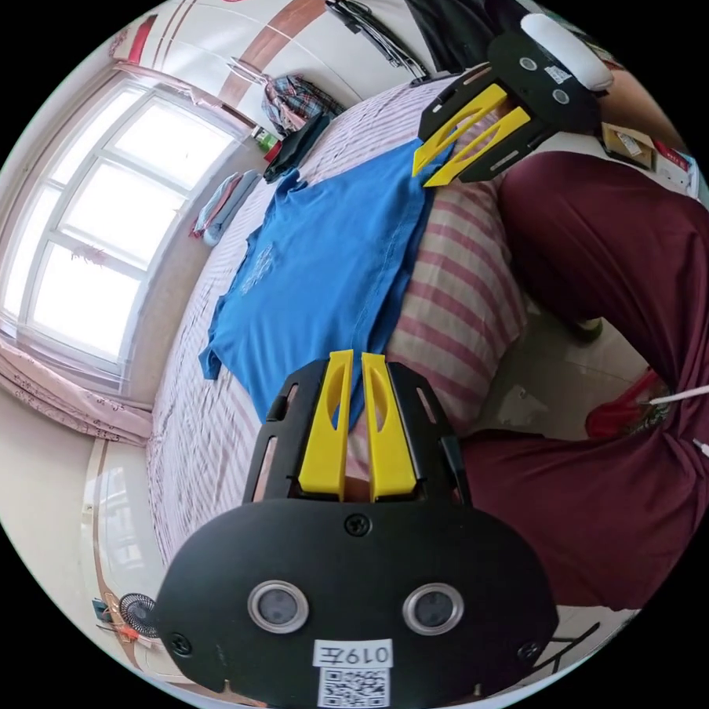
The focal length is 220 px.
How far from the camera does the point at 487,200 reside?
279 millimetres

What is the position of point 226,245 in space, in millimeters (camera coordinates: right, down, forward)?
(-971, -834, 1392)

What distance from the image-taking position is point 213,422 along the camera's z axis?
1.985 feet

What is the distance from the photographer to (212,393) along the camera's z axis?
2.199 feet

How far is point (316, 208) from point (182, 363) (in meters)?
1.394

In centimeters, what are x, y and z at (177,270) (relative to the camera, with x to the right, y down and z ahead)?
(-209.6, -99.7, 200.4)

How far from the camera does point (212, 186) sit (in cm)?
192.4

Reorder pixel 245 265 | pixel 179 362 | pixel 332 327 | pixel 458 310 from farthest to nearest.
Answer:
pixel 179 362, pixel 245 265, pixel 332 327, pixel 458 310

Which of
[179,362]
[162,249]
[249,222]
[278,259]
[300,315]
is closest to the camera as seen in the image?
[300,315]

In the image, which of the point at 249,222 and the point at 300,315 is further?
the point at 249,222

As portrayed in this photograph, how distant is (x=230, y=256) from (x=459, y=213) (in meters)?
1.272

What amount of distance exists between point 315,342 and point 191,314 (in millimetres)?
1732

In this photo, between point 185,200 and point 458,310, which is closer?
point 458,310

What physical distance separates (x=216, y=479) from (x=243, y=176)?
2.574 meters

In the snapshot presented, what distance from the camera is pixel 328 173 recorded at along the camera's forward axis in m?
0.598

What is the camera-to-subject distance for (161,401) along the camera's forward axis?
1669mm

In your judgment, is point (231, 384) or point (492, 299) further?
point (231, 384)

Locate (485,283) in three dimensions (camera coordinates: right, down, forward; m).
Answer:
(0.192, -0.103, 0.281)

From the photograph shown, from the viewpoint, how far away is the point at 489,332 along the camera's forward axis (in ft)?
1.011

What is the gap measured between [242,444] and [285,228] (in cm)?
64.1

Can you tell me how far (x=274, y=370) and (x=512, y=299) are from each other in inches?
18.47

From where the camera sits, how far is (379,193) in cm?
35.4

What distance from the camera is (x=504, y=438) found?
0.824 feet
